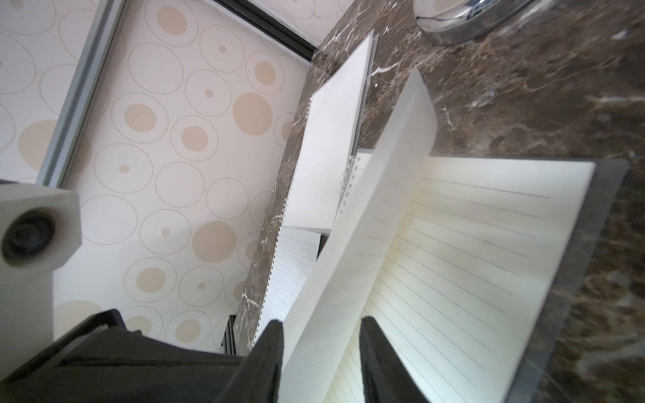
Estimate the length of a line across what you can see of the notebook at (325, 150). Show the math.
Real size ~ 25.7 cm
Opposite edges: (307, 229), (347, 60)
Size in the image = sqrt((347 - 307)**2 + (229 - 60)**2) = 174 px
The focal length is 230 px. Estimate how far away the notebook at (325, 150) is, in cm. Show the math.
Distance from the camera = focal length * real size / size in the image = 230 * 25.7 / 174 = 34.0 cm
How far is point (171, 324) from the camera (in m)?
0.566
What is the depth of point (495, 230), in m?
0.120
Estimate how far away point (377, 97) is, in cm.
26.5
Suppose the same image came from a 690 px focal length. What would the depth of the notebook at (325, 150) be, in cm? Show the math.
Distance from the camera = focal length * real size / size in the image = 690 * 25.7 / 174 = 101.9 cm
